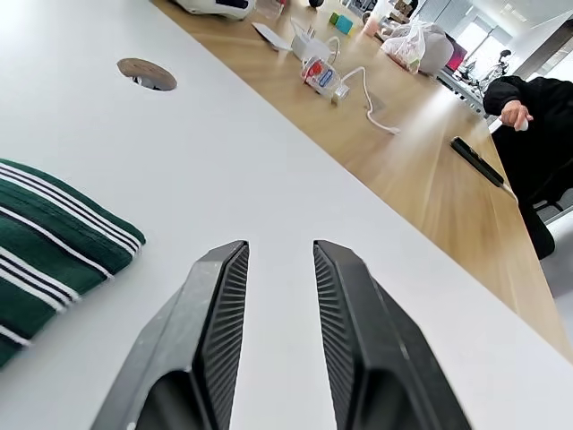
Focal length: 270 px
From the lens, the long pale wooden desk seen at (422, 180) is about 44 centimetres away.
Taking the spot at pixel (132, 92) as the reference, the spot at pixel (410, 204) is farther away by 13 centimetres.
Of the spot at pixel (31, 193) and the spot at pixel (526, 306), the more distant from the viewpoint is the spot at pixel (526, 306).
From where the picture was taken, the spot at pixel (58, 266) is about 12 centimetres away.
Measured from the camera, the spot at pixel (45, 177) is 14 centimetres away.
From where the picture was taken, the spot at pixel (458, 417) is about 4 centimetres away.
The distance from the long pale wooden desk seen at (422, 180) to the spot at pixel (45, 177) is 46 centimetres.
